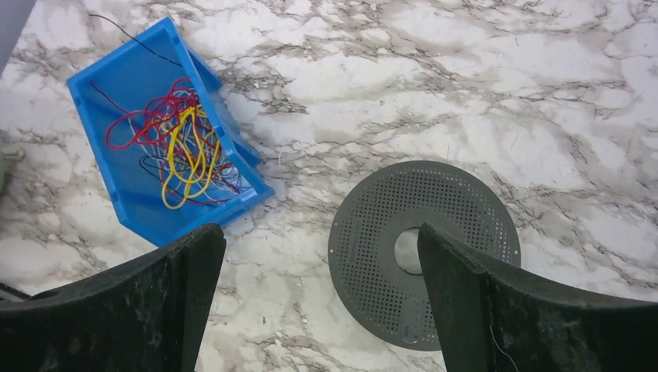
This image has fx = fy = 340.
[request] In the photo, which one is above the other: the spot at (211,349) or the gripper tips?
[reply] The gripper tips
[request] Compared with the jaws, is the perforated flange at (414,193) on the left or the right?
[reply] Right
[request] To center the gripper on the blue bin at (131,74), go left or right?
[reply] Left
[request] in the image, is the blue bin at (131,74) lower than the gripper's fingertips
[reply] No
